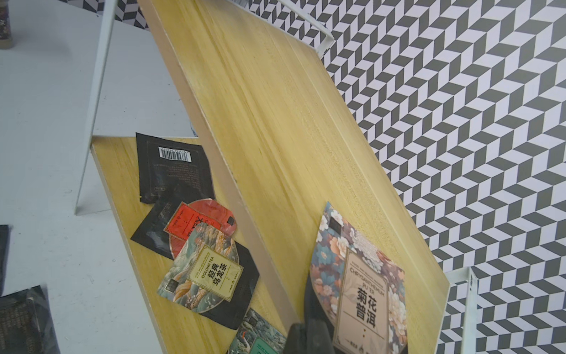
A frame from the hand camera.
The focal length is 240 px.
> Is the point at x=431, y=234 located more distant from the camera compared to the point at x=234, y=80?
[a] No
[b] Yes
b
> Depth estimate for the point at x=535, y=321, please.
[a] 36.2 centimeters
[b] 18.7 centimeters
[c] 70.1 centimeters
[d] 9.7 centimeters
a
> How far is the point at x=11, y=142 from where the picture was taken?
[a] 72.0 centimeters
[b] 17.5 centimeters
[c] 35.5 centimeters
c
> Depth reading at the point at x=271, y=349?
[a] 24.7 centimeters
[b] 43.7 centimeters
a
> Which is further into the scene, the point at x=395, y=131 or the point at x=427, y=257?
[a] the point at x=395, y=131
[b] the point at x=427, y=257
a
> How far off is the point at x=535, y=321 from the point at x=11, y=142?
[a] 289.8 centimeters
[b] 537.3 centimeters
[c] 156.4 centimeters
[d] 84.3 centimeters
d
